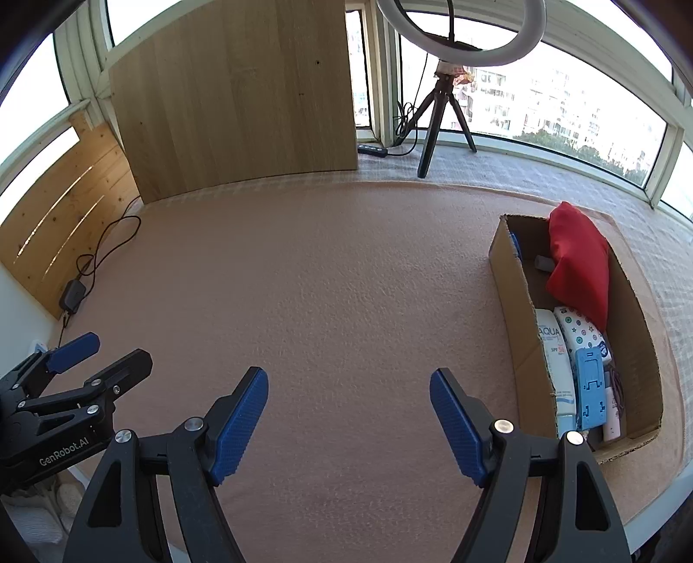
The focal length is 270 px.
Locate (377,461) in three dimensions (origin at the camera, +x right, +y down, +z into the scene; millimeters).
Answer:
(24, 129, 189)

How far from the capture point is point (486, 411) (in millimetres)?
76

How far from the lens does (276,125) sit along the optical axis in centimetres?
37.9

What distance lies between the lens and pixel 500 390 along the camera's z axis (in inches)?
8.12

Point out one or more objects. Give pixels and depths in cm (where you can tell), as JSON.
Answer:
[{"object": "red pouch", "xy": [578, 269]}, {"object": "dotted white pack", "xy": [578, 331]}, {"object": "tripod", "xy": [441, 113], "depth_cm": 34.2}, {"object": "white AQUA tube", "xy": [556, 364], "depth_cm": 17.7}, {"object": "light blue stand", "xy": [590, 387]}, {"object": "cardboard box", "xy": [515, 312], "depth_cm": 21.6}]

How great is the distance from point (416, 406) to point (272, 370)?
13.6cm

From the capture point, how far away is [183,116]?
0.356 meters

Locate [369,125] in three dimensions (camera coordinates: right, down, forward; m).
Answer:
(0.048, -0.381, 0.493)

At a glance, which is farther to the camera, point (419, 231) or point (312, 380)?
point (419, 231)

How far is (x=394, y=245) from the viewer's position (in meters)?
0.317

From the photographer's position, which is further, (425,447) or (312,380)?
(312,380)

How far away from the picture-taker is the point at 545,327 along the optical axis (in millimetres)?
202

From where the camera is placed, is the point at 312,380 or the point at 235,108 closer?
the point at 312,380

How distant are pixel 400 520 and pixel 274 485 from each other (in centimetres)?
10.8

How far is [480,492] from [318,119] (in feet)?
1.732

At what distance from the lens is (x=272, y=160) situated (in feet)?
1.410

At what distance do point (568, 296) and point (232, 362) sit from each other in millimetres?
342

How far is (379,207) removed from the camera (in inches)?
14.25
